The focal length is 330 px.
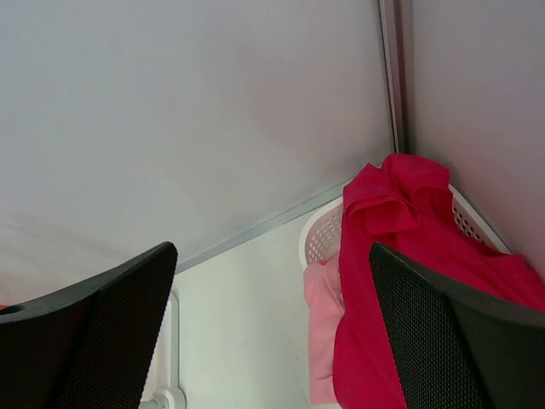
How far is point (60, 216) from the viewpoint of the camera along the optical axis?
1.548 feet

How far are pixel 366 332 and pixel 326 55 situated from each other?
0.326m

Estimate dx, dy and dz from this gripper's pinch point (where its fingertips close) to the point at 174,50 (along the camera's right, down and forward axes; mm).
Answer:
(-104, -177, 190)

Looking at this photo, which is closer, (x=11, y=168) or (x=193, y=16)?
(x=193, y=16)

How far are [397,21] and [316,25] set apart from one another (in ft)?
0.295

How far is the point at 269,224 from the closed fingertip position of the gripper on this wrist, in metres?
0.494

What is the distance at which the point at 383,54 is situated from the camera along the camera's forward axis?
417mm

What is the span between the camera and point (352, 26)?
38.0 cm

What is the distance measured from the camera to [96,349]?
85mm

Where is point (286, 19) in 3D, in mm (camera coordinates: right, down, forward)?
(11, -198, 349)

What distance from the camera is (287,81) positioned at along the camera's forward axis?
0.411 meters

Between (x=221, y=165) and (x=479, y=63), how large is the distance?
13.23 inches

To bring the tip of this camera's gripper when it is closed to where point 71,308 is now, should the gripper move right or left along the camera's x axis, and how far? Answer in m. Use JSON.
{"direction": "left", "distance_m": 0.046}

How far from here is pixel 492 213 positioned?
15.99 inches

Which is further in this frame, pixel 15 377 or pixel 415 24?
pixel 415 24

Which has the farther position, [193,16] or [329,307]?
[329,307]

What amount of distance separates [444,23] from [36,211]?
1.759 feet

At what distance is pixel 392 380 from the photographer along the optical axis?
342 mm

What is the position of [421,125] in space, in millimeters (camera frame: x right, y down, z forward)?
(213, -120, 488)

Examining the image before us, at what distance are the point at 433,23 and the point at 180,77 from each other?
0.266m

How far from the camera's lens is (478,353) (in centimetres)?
7.0

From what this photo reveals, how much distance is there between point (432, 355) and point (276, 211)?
1.794 ft

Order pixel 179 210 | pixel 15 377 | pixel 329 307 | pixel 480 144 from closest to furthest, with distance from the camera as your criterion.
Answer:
1. pixel 15 377
2. pixel 480 144
3. pixel 329 307
4. pixel 179 210

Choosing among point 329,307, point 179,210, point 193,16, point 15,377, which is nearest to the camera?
point 15,377

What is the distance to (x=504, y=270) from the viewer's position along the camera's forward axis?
36.8 centimetres

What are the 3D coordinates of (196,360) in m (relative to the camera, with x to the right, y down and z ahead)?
(-0.138, 0.264, 0.570)

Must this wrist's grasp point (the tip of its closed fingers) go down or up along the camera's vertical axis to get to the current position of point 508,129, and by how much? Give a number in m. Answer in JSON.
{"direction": "up", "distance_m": 0.086}
